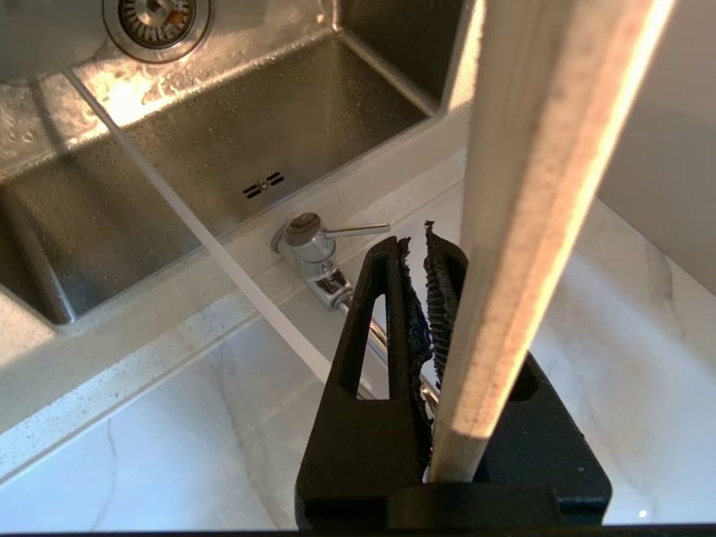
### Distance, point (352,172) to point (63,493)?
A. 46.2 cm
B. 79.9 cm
A

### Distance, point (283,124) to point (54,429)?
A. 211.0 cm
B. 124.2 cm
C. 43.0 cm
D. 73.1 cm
C

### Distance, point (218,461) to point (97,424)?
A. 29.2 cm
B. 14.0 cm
B

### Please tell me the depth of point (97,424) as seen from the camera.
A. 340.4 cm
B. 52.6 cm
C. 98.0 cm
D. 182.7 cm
B

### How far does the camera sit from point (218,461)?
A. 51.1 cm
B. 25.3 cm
A

